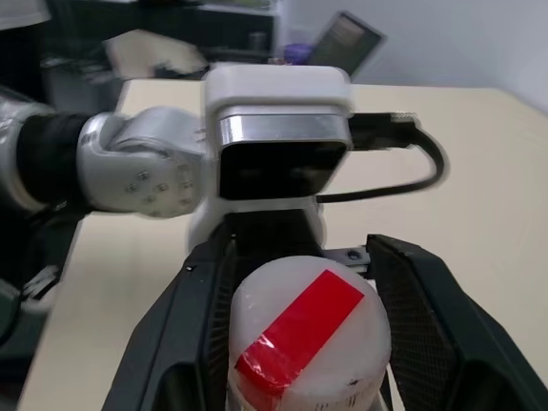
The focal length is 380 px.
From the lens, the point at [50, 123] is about 218 mm away.
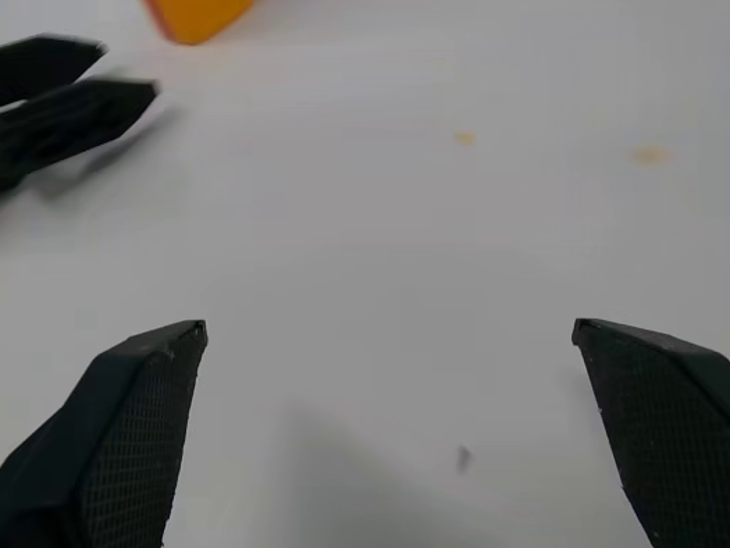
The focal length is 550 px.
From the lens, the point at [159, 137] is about 264 mm away.
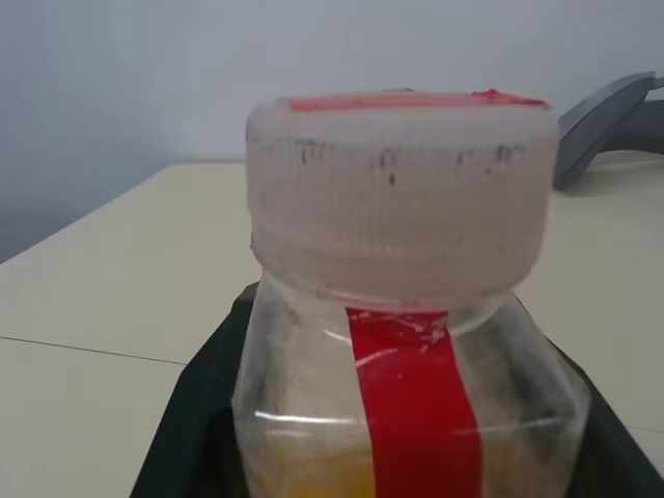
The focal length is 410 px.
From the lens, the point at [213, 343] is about 71 mm away.
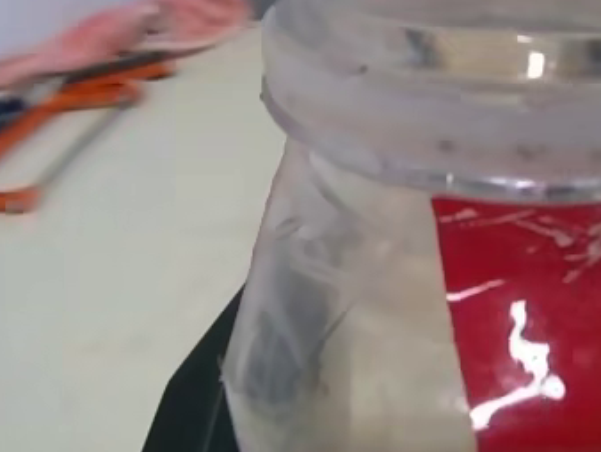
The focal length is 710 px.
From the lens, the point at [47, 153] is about 503 mm away.
